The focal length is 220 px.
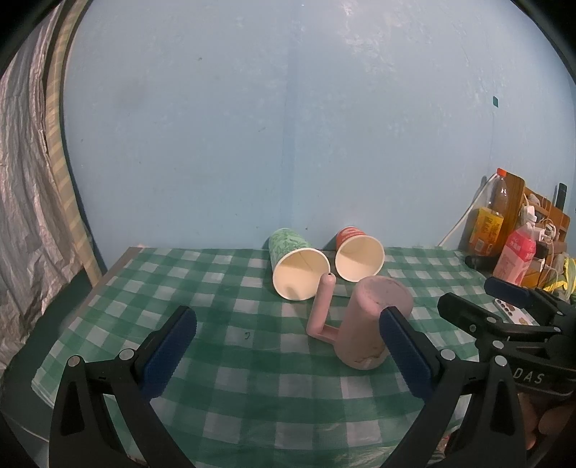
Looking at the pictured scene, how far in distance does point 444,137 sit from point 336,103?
0.886 feet

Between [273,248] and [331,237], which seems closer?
[273,248]

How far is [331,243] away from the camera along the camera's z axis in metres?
0.471

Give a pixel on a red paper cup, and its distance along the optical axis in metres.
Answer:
(358, 257), 0.416 metres

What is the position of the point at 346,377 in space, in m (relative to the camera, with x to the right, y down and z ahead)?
(0.068, 0.153, 0.211)

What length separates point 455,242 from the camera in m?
0.497

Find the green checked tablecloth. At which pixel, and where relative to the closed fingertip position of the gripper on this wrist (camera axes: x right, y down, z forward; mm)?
(230,364), offset (-63, 104, 89)

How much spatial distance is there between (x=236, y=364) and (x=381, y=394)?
0.553 ft

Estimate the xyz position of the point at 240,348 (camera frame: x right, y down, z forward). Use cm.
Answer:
(-5.6, 12.7, 24.1)

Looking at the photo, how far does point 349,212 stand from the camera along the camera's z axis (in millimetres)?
441

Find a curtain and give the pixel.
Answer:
(25, 180)

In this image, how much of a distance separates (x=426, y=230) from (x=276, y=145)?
1.347ft

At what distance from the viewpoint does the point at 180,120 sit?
1.073 ft

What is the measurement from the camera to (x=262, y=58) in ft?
0.944

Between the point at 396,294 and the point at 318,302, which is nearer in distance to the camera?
the point at 396,294

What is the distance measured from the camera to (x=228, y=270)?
1.253 feet

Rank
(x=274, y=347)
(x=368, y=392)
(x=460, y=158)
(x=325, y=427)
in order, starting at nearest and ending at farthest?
(x=325, y=427) < (x=368, y=392) < (x=274, y=347) < (x=460, y=158)

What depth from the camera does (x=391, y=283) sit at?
0.215m

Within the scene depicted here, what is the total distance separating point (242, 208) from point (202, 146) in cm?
14.3

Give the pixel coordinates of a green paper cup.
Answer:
[297, 266]

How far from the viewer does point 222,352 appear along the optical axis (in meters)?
0.231

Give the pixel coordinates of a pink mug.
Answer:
(374, 320)
